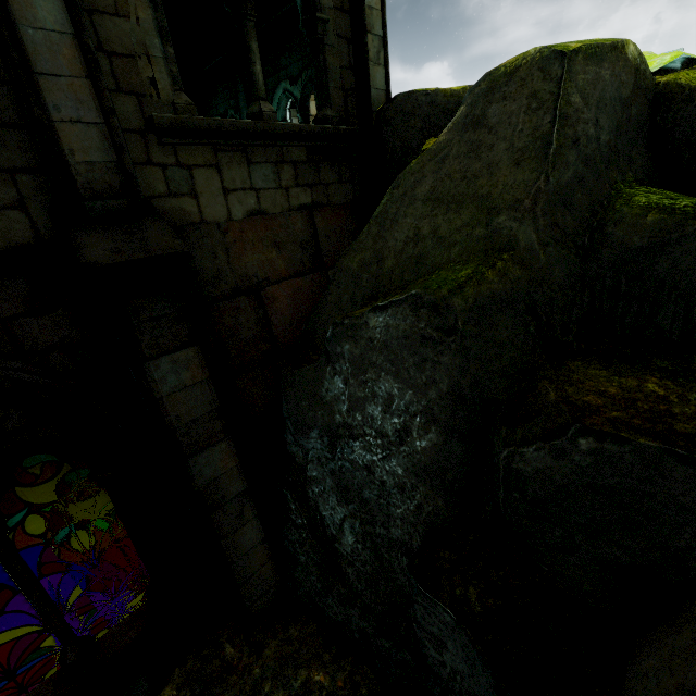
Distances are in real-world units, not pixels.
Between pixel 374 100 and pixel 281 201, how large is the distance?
218cm

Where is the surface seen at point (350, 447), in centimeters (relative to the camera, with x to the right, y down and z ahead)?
(3, 102, 357)

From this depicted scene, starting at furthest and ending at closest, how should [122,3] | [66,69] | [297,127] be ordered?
[297,127] > [122,3] > [66,69]

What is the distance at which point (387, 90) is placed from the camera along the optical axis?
16.9 feet

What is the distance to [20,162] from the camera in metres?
2.74

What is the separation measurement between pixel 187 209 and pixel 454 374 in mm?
3187

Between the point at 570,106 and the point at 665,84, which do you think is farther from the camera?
the point at 665,84

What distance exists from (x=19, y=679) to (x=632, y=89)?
8.51 meters

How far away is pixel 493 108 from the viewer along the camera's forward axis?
285 cm

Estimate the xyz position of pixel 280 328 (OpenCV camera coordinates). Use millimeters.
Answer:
(-896, -251, 4590)

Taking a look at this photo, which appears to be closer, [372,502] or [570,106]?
[570,106]

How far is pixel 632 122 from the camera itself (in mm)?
2719

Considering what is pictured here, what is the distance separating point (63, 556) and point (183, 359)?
5805 millimetres

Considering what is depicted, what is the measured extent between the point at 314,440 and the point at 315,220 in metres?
3.02

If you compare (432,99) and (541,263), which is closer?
(541,263)

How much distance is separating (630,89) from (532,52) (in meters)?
0.80

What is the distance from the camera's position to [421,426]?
9.59 ft

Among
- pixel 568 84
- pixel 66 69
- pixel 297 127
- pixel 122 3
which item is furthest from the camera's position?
pixel 297 127

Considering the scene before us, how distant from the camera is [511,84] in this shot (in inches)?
108

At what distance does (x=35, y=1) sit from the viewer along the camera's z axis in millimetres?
2533

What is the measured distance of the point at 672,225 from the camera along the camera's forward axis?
2330 mm

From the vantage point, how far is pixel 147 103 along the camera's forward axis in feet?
10.7

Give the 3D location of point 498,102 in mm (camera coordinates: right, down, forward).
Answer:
(1219, -1985, 2816)
